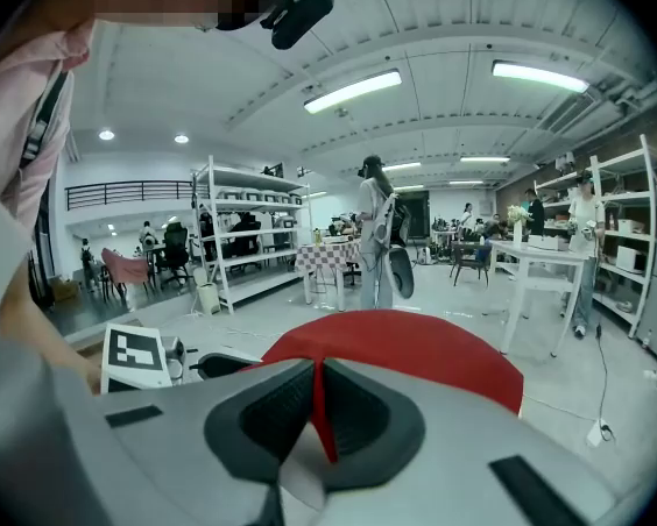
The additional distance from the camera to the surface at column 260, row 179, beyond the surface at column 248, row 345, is one hundred seven centimetres.
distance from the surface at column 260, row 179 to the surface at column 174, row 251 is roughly two hundred twenty-one centimetres
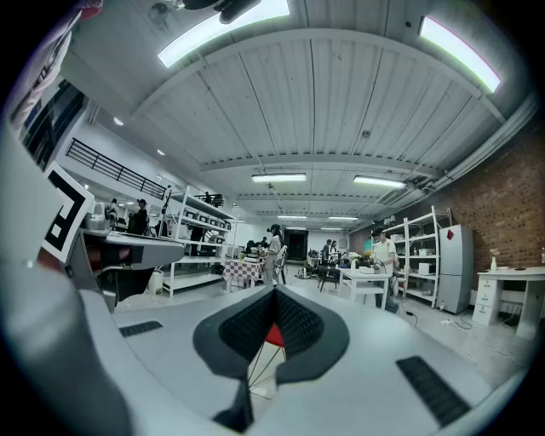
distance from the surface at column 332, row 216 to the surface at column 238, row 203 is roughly three hundred eighty-three centimetres
